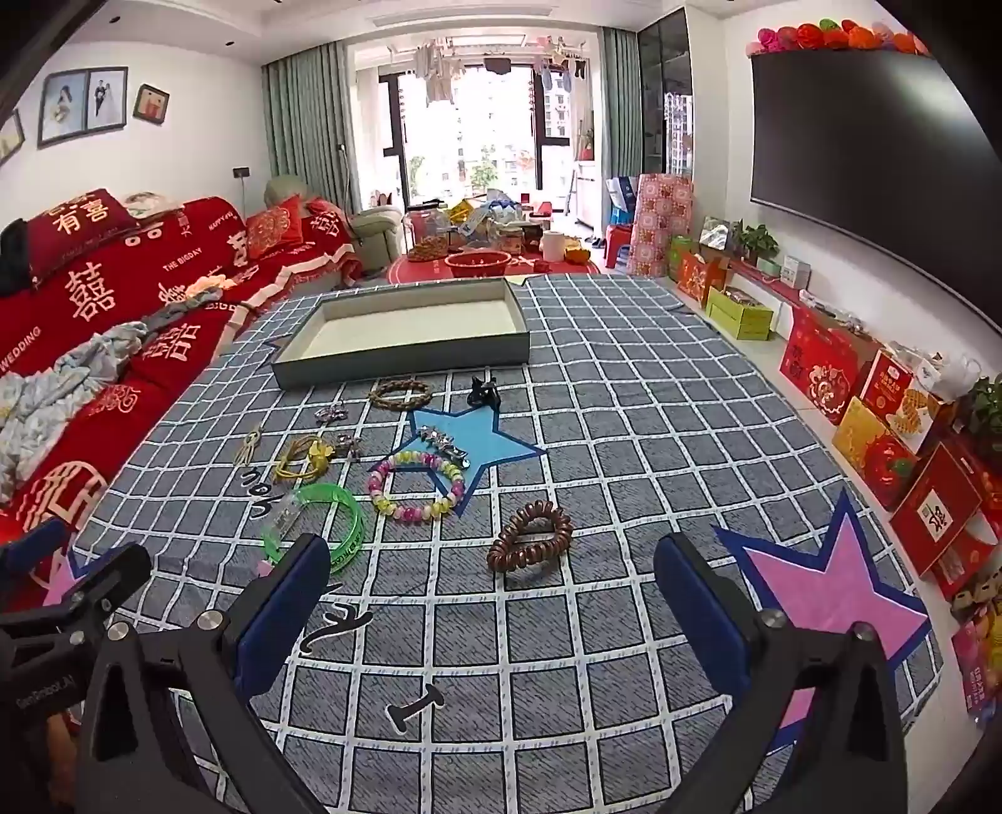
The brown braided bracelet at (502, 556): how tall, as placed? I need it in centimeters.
1.8 cm
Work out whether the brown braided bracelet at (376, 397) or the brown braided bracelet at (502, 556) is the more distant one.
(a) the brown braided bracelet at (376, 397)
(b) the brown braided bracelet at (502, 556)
(a) the brown braided bracelet at (376, 397)
